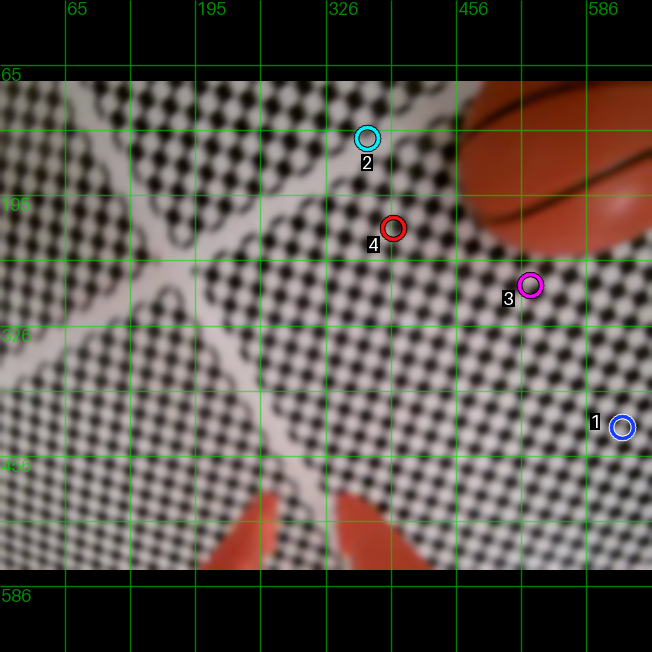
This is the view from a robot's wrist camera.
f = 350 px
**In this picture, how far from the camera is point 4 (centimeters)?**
13.9

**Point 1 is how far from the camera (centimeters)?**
13.8

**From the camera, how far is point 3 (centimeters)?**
13.2

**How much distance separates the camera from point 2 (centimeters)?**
12.4

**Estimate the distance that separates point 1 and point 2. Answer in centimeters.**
14.8

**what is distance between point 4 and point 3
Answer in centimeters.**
5.5

